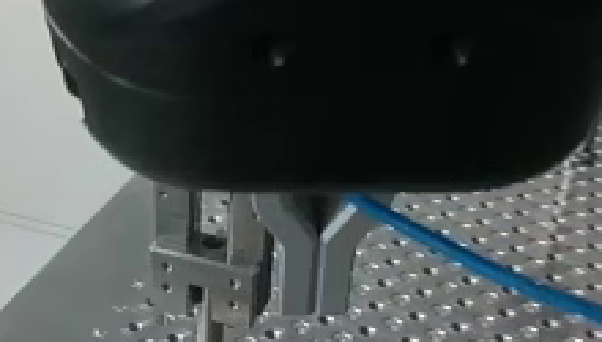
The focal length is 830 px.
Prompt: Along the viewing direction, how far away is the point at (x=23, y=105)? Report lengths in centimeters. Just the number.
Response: 146.7

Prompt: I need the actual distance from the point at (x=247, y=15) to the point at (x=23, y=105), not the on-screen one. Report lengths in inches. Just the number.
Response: 58.1

